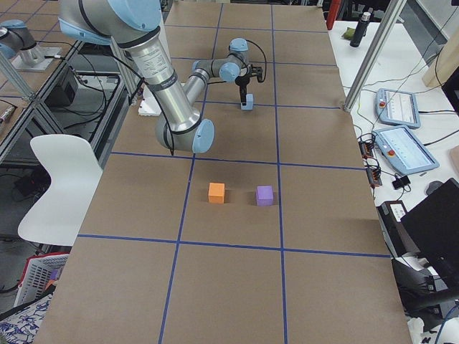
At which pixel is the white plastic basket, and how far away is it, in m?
(35, 276), 1.610 m
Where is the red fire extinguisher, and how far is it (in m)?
(333, 11), 1.993 m
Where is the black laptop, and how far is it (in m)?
(433, 225), 0.866 m
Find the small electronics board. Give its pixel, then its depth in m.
(372, 167), 1.300 m
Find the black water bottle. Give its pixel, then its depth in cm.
(361, 31), 190.8 cm
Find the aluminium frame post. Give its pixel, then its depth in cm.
(393, 13), 102.1 cm
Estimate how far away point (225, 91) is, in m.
1.529
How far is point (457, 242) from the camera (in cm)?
79.6
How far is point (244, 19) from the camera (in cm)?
200.9
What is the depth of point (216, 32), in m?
1.899
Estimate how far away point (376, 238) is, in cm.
103.0
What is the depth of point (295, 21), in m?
2.006
